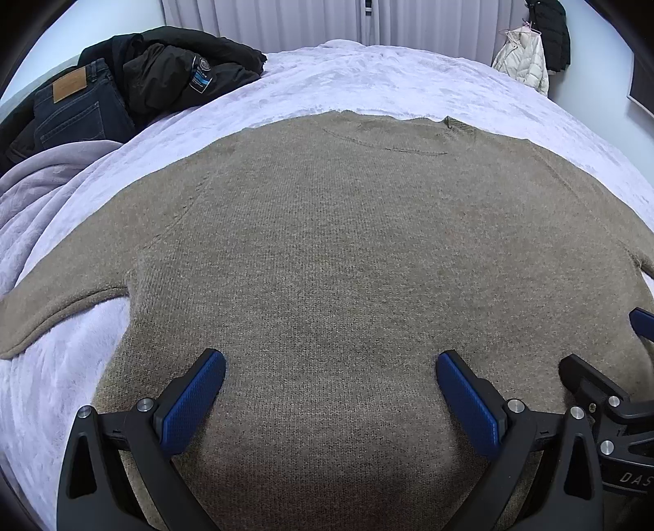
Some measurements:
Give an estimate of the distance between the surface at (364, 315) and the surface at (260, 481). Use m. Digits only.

0.082

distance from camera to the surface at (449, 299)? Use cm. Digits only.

11.1

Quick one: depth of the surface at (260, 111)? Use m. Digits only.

0.281

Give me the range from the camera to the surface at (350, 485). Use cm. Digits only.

7.0

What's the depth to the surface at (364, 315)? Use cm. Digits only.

10.8

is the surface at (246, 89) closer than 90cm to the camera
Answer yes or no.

Yes.

